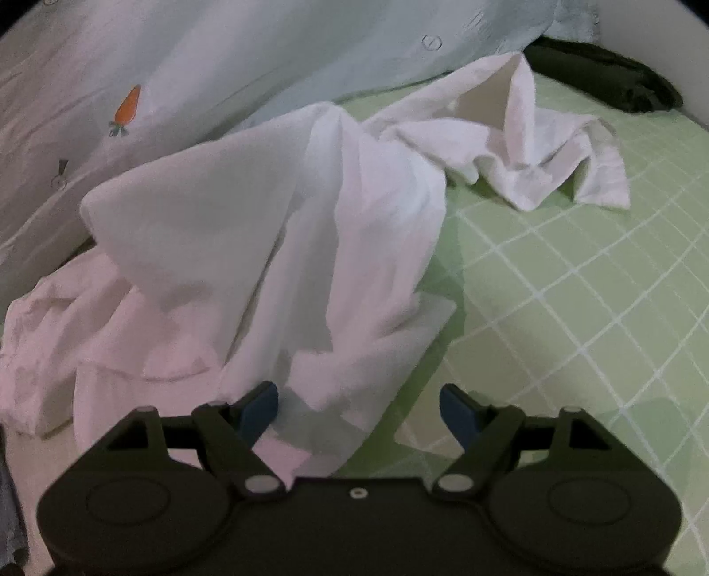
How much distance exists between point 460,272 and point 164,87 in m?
0.395

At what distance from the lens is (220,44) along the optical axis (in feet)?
0.877

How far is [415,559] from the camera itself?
0.122 feet

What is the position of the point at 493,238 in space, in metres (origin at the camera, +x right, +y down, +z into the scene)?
(0.088, -0.046, 0.202)

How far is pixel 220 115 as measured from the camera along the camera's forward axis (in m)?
0.346

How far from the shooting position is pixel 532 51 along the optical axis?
374mm

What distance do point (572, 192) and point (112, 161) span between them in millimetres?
519

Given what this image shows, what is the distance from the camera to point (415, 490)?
54mm

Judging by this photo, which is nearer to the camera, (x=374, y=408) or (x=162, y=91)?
(x=374, y=408)

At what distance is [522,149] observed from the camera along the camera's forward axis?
20.8 centimetres

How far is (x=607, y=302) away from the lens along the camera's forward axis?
15.6 cm

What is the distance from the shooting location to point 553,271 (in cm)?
17.8

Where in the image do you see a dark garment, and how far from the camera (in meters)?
[598,75], 0.289 meters

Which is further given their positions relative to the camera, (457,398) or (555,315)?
(555,315)

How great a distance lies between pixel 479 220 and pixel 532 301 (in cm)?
7.3

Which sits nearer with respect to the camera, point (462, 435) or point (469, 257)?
point (462, 435)

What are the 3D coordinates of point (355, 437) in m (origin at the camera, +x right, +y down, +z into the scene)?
(-0.002, 0.054, 0.129)

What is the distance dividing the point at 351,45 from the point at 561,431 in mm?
480
